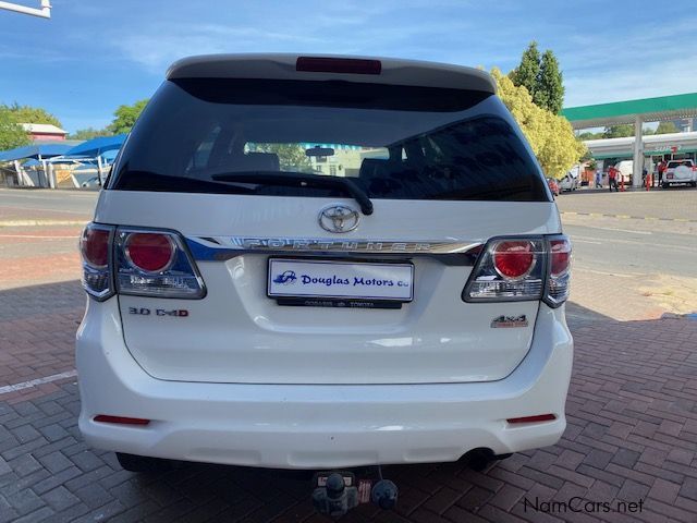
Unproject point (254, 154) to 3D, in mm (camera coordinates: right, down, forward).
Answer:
(-339, -386, 2012)

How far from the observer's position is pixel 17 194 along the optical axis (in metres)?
36.3

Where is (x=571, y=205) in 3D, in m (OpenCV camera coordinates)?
(10.86, -2.73, 27.30)

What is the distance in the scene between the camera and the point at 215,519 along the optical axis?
7.98ft

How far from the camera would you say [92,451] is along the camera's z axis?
118 inches

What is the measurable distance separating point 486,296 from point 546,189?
48 cm

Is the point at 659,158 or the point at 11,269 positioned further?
the point at 659,158

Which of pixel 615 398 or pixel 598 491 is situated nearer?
pixel 598 491

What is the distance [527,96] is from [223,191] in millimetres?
26742

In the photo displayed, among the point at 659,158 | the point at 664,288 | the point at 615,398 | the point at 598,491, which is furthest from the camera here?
the point at 659,158

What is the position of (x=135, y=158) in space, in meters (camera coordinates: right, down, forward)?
(-0.74, -0.36, 1.96)

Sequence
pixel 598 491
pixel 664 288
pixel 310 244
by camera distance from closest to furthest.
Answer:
pixel 310 244 < pixel 598 491 < pixel 664 288

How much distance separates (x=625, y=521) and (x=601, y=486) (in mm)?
287

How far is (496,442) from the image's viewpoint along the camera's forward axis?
1.96 m

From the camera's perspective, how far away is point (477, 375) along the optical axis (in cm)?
198

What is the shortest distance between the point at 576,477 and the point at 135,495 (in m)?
2.15

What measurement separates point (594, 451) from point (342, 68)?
96.7 inches

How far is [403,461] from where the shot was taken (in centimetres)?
192

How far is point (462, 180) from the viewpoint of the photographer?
6.53 feet

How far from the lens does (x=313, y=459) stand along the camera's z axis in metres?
1.86

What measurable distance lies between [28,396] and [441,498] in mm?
2823

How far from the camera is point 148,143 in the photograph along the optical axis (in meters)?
1.98

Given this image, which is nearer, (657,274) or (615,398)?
(615,398)
